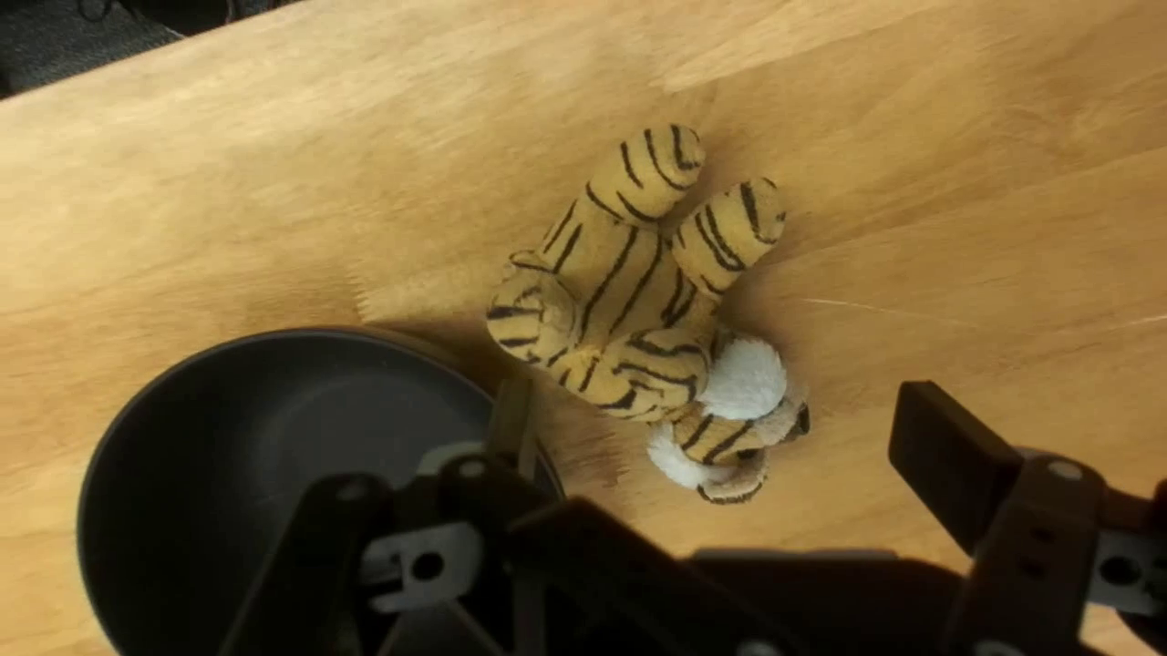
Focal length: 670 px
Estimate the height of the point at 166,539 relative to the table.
Its height is 1.6 inches.
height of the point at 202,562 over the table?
It's 1.2 inches up.
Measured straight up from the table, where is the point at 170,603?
It's 1.8 inches up.
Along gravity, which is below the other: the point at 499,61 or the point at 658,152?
The point at 499,61 is lower.
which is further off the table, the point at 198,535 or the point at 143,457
It's the point at 143,457.
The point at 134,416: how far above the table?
It's 2.5 inches up.
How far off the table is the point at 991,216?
It's 0.0 inches up.
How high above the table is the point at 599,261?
It's 2.5 inches up.
